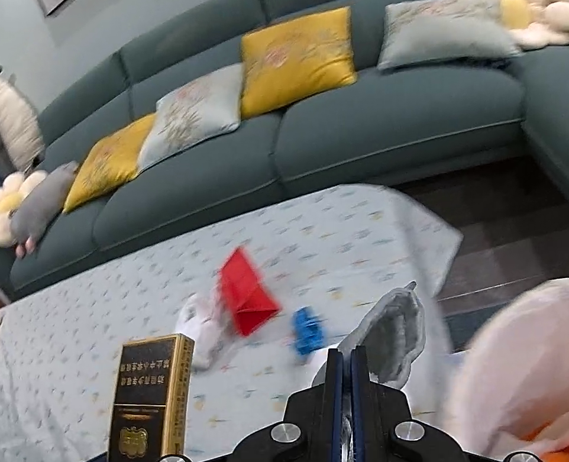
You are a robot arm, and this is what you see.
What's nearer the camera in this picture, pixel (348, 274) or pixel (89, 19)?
Pixel (348, 274)

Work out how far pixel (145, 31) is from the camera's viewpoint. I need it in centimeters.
About 151.3cm

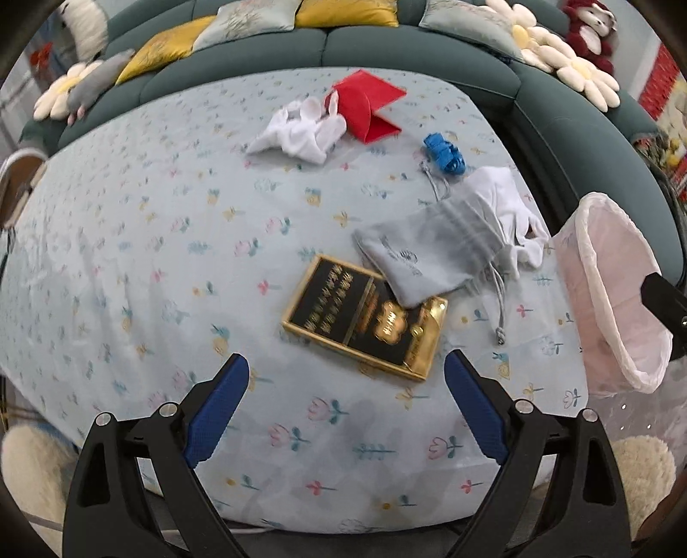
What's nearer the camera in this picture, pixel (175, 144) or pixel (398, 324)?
Pixel (398, 324)

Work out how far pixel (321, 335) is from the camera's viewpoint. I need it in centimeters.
About 15.2cm

